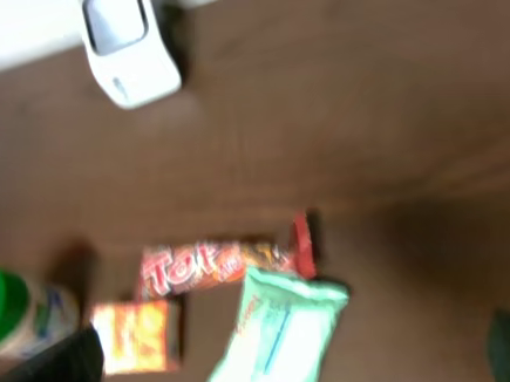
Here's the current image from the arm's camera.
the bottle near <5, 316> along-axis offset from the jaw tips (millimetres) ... 150
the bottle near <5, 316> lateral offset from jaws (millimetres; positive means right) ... -211
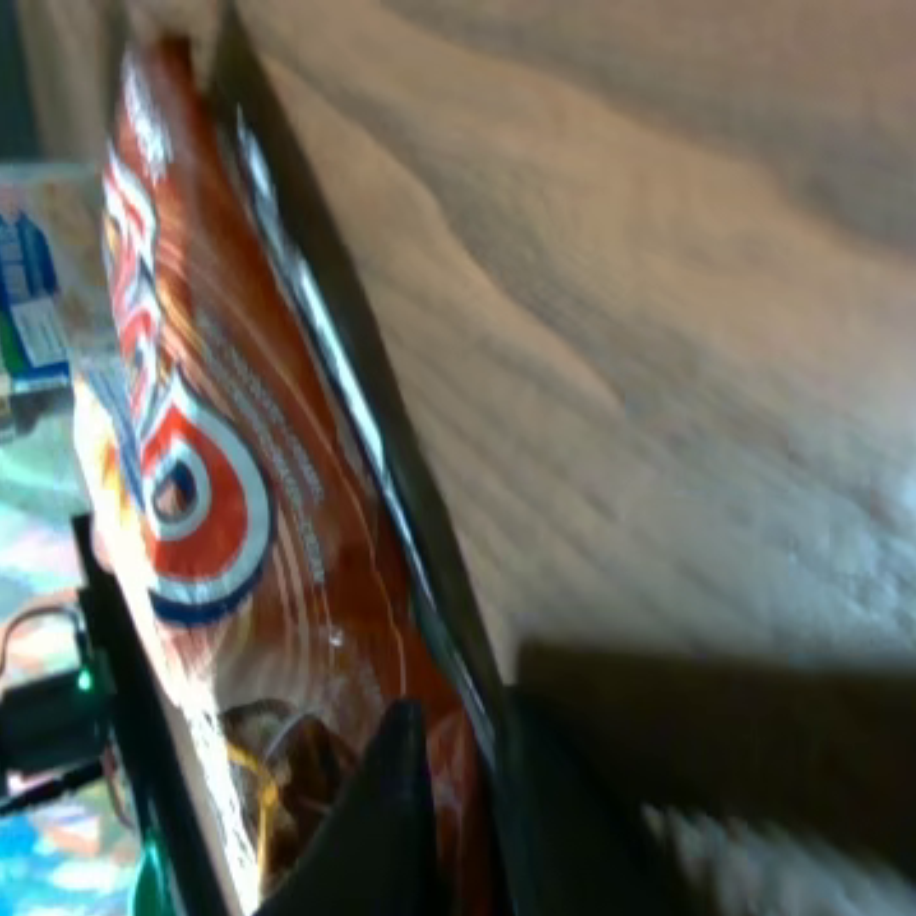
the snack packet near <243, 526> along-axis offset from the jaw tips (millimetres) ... 19
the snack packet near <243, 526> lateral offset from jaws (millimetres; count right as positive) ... -26
